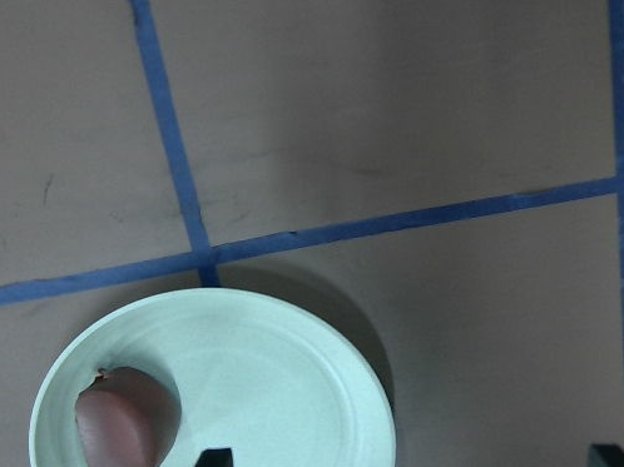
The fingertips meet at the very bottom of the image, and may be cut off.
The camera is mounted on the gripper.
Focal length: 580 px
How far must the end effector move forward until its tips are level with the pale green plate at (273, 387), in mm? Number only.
175
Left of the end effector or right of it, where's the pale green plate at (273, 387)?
left
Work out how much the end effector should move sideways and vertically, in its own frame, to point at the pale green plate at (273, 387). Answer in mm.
64 to the left and 40 down
